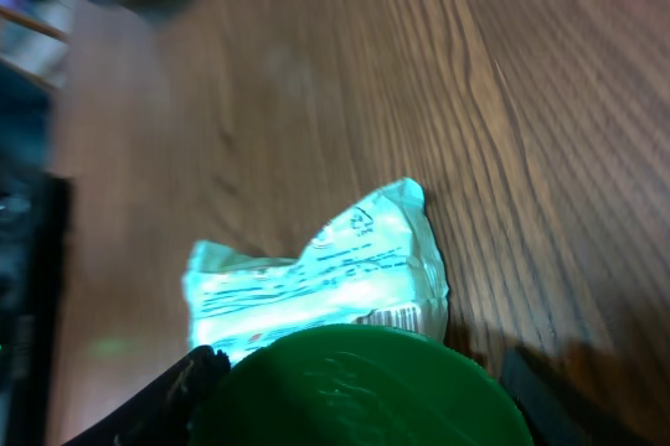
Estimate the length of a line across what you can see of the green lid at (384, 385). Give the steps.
Actual span ≈ 5.8 cm
Endpoints: (220, 385), (496, 385)
Span in pixels = 496 - 220 = 276 px
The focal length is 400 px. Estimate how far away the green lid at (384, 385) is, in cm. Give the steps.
Distance from the camera = focal length * actual span / span in pixels = 400 * 5.8 / 276 = 8.4 cm
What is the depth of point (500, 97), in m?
0.177
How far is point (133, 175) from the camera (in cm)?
32.1
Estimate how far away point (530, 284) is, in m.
0.152
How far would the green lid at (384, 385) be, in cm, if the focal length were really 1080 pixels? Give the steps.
Distance from the camera = focal length * actual span / span in pixels = 1080 * 5.8 / 276 = 22.7 cm
